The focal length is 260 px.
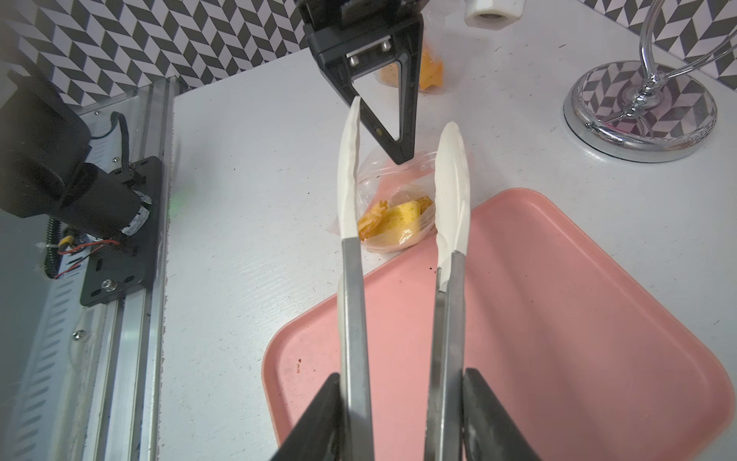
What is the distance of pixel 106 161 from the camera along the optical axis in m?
0.419

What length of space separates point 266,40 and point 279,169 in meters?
0.337

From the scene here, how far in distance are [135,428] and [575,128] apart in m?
0.546

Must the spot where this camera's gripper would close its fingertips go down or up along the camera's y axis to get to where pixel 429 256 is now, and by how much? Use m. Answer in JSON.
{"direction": "up", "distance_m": 0.035}

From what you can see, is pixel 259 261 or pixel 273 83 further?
pixel 273 83

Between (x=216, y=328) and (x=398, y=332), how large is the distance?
7.11 inches

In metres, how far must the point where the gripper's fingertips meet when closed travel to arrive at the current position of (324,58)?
0.172

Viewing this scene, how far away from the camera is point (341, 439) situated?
0.242 feet

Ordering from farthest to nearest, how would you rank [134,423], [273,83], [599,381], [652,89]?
[273,83]
[652,89]
[134,423]
[599,381]

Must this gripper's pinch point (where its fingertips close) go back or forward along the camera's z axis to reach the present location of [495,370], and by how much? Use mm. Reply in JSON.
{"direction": "forward", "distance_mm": 114}

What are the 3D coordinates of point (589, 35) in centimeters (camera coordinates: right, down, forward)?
(34.2, -31.7, 42.8)

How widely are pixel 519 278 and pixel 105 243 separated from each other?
18.91 inches

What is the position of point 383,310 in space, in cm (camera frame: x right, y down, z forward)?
(0.1, 6.2, 24.2)

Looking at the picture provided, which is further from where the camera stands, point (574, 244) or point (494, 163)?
point (494, 163)

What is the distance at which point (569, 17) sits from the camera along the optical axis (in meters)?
0.461

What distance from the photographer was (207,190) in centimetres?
34.9

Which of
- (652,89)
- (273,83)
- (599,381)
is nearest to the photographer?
(599,381)

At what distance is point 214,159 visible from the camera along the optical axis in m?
0.378

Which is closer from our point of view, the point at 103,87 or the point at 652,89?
the point at 652,89

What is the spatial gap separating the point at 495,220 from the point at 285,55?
546 millimetres

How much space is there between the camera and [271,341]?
0.740 ft

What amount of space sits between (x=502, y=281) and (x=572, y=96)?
27.3 centimetres

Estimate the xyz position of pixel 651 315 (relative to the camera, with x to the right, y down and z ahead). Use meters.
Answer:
(0.225, 0.059, 0.215)

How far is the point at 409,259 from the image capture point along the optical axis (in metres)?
0.264

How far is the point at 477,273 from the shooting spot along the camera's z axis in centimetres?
25.0

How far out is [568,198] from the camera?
0.286 metres

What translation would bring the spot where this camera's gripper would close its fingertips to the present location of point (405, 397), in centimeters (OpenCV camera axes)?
(1.3, 6.6, 11.1)
